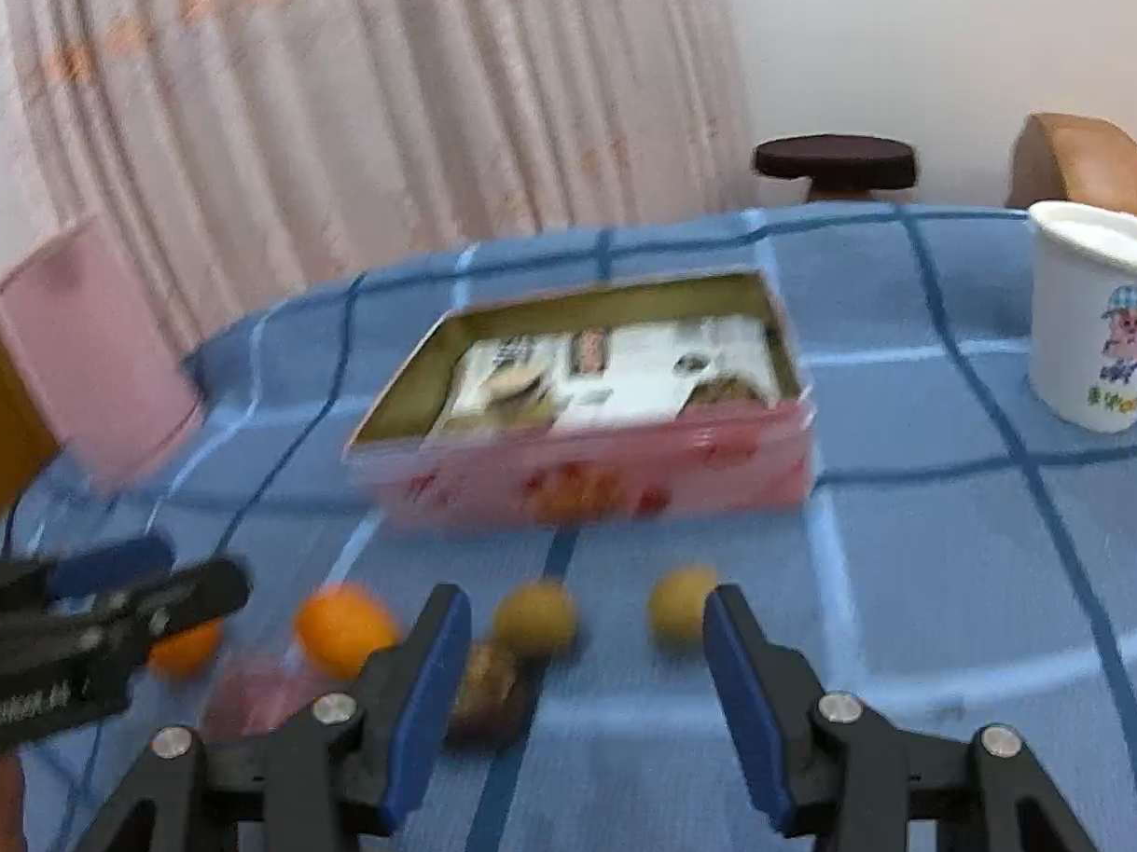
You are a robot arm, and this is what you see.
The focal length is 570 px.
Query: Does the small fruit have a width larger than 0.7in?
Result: yes
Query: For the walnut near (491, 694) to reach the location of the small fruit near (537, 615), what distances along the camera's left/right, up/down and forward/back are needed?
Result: right: 0.5in, up: 0.8in, forward: 0.8in
